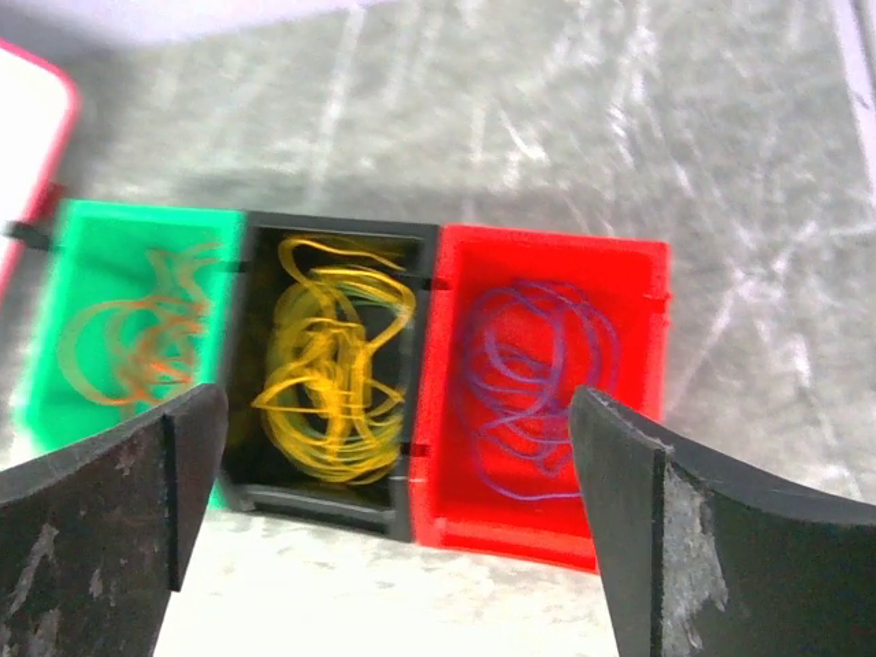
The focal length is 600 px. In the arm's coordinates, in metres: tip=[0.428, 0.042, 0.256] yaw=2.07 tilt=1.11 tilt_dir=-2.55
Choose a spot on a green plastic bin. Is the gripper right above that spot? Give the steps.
Green plastic bin: at (108, 232)
Spot straight below the gripper: (481, 438)
Gap right in the picture ≈ -0.233 m
Gap up in the picture ≈ 0.129 m
Picture right, in the arm's axes = (cos(yaw), sin(yaw)) = (cos(2.07), sin(2.07)) = (-0.479, 0.878)
Picture up, in the arm's axes = (-sin(yaw), cos(yaw)) = (-0.878, -0.479)
Move = gap right × picture right + gap up × picture up = -0.233 × (-0.479, 0.878) + 0.129 × (-0.878, -0.479) = (-0.002, -0.266) m
Goal = tip + move = (0.428, 0.042) + (-0.002, -0.266) = (0.426, -0.224) m
Distance to move = √((-0.002)² + (-0.266)²) = 0.266 m
Lined up (within 0.02 m)? 0.266 ≥ 0.02, so no
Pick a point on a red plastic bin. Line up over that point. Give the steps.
Red plastic bin: at (467, 519)
Spot straight below the gripper: (481, 438)
Gap right in the picture ≈ -0.005 m
Gap up in the picture ≈ -0.046 m
Picture right, in the arm's axes = (cos(yaw), sin(yaw)) = (cos(2.07), sin(2.07)) = (-0.479, 0.878)
Picture up, in the arm's axes = (-sin(yaw), cos(yaw)) = (-0.878, -0.479)
Move = gap right × picture right + gap up × picture up = -0.005 × (-0.479, 0.878) + (-0.046) × (-0.878, -0.479) = (0.043, 0.018) m
Goal = tip + move = (0.428, 0.042) + (0.043, 0.018) = (0.471, 0.060) m
Distance to move = √(0.043² + 0.018²) = 0.047 m
Already lined up (within 0.02 m)? 0.047 ≥ 0.02, so no
